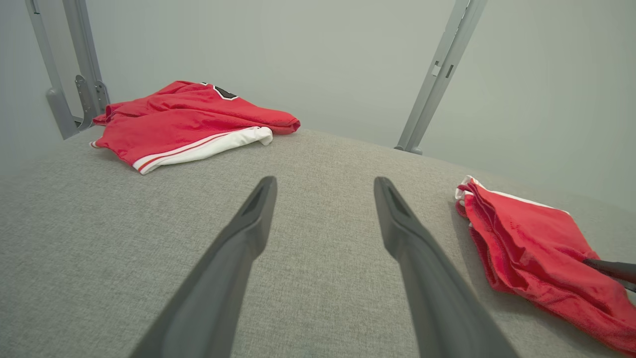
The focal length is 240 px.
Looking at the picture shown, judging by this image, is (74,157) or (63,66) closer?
(74,157)

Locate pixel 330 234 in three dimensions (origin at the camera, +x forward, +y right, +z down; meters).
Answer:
(0.236, 0.013, 0.062)

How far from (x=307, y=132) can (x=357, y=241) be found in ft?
0.828

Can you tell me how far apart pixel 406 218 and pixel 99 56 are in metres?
0.998

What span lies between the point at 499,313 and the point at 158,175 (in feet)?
1.165

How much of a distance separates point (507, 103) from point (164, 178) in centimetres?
86.7

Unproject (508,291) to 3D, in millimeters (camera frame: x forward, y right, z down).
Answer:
(190, 155, 98)

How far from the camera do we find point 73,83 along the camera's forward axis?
70.2 centimetres

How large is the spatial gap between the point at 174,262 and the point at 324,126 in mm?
635

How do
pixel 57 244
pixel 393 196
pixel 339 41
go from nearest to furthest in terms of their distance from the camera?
pixel 393 196, pixel 57 244, pixel 339 41

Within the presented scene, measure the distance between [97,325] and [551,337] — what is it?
34.5 cm

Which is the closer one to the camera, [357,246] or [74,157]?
[357,246]

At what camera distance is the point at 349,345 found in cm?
16.6

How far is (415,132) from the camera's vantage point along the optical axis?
2.515 feet

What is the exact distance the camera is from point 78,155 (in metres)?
0.273

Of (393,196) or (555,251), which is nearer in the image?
(393,196)

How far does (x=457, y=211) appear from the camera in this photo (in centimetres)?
30.4

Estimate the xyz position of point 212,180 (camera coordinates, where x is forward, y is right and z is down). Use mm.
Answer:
(268, -117, 11)

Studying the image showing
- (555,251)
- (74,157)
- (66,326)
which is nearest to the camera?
(66,326)

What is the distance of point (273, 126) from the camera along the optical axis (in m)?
0.373

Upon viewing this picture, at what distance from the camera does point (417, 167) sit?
1.294ft

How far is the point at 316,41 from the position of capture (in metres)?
0.645

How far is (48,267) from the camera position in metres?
0.165
